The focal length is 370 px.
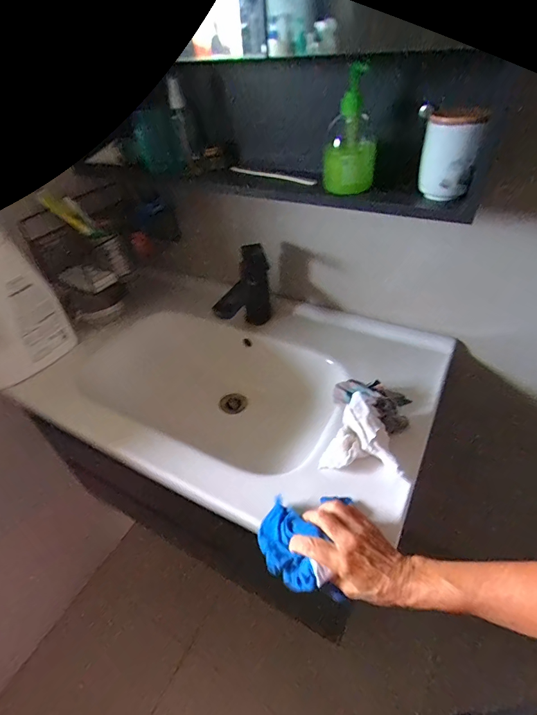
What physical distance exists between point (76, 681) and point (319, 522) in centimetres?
69.6

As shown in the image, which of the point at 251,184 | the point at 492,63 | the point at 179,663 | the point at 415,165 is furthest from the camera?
the point at 179,663

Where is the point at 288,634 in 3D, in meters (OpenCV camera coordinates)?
(0.048, 0.684, 0.913)

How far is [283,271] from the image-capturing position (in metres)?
0.80

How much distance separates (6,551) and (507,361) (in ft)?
3.46

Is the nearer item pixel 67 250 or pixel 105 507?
pixel 67 250

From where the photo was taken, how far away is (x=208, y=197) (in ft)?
2.55

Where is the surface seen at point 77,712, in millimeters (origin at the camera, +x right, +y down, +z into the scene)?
(-365, 679, 707)

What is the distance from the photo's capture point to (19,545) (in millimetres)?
768

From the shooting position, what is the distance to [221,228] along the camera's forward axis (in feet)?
2.67

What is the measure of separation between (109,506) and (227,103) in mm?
895

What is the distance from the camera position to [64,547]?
2.669 feet

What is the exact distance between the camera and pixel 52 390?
76.5cm

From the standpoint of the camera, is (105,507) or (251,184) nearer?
(251,184)

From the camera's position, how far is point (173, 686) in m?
0.80

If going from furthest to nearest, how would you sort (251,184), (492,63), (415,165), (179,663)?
(179,663) > (251,184) > (415,165) > (492,63)

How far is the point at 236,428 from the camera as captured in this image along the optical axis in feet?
2.75

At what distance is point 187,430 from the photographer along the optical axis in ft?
2.77

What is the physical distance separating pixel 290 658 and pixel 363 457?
2.263 feet

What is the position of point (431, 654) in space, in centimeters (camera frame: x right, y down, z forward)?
(37.8, 68.9, 85.6)

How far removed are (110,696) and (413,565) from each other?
0.74 metres

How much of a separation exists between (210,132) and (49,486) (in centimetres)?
81.3

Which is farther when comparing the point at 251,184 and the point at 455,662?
the point at 455,662
